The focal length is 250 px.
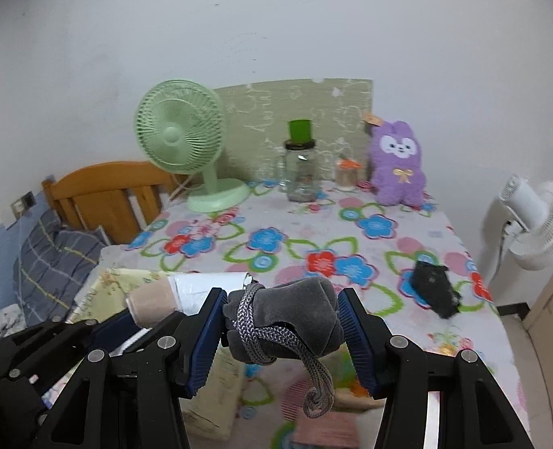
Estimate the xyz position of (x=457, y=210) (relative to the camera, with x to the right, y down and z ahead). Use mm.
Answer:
(582, -47, 649)

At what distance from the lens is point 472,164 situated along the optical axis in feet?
1.843

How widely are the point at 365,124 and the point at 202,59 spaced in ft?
1.583

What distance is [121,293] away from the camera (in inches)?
11.29

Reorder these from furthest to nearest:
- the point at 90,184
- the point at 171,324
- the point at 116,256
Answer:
the point at 90,184
the point at 116,256
the point at 171,324

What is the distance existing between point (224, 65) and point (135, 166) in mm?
444

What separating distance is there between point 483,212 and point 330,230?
61.1 centimetres

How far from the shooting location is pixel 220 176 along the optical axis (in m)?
0.752

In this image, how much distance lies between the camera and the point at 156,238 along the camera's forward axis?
1.712 ft

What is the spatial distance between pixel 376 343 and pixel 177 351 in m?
0.068

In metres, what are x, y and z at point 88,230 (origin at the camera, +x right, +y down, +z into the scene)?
(-0.926, 0.025, 0.975)

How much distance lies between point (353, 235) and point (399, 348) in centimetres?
40.1

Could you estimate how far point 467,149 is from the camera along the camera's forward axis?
1.786ft

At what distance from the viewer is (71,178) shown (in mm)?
829

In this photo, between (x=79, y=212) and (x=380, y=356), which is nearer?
(x=380, y=356)

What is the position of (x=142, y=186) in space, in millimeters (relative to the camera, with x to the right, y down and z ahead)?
(-470, -136, 781)

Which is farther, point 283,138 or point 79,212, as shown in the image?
point 79,212

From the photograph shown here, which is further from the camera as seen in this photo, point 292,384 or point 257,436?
point 292,384

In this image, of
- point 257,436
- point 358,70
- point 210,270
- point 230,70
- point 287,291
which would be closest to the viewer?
point 287,291

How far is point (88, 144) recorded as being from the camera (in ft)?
2.488

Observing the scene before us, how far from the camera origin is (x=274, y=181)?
717 millimetres

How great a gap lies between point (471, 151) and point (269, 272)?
67.0 cm

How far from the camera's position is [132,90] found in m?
0.628
